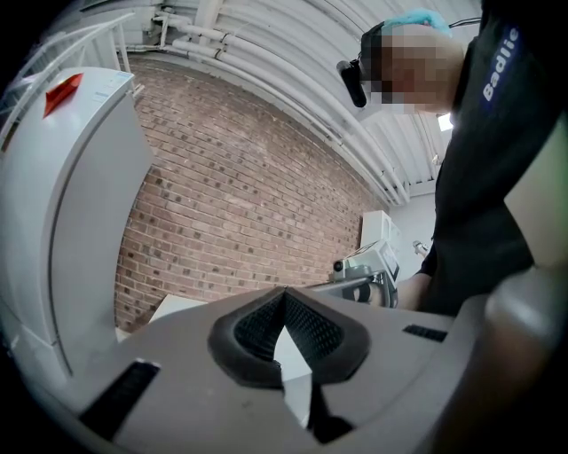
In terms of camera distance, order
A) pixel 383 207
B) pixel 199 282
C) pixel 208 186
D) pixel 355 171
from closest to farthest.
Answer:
pixel 199 282 → pixel 208 186 → pixel 355 171 → pixel 383 207

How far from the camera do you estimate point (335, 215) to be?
144.0cm

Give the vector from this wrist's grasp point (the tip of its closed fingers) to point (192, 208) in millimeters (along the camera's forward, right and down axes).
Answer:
(630, -579, -151)

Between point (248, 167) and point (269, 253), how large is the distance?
2.215 feet

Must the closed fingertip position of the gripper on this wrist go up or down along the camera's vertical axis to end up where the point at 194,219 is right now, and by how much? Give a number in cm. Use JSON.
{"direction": "up", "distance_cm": 8.4}

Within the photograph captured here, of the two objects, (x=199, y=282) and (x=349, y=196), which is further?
(x=349, y=196)

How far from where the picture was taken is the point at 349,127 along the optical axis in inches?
50.89

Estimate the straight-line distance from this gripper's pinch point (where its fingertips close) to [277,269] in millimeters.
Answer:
959

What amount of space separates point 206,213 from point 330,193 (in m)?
1.241

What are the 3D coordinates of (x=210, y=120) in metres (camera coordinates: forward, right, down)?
(0.804, -0.564, -0.810)

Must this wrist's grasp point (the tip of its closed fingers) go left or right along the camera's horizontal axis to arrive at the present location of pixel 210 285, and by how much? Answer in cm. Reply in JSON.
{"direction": "left", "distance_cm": 47.8}

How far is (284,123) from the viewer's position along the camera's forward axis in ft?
3.869

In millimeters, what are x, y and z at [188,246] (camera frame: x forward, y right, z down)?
(714, -581, 133)

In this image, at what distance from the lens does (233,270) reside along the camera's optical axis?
84.8 cm

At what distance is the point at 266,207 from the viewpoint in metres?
1.011

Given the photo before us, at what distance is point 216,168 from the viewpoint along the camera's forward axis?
2.717 feet

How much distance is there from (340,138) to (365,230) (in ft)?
4.024

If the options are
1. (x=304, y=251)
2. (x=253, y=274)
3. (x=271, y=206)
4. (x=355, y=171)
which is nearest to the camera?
(x=253, y=274)

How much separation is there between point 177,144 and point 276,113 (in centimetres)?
98.7

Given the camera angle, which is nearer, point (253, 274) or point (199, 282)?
point (199, 282)

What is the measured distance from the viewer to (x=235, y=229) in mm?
877

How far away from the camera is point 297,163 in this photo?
3.993ft

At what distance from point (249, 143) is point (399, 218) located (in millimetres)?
3125

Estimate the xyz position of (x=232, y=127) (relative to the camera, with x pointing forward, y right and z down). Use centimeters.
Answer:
(89.3, -41.1, -77.9)

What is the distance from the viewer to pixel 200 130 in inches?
30.12

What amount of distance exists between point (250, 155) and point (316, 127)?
0.981m

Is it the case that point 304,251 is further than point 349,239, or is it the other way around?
point 349,239
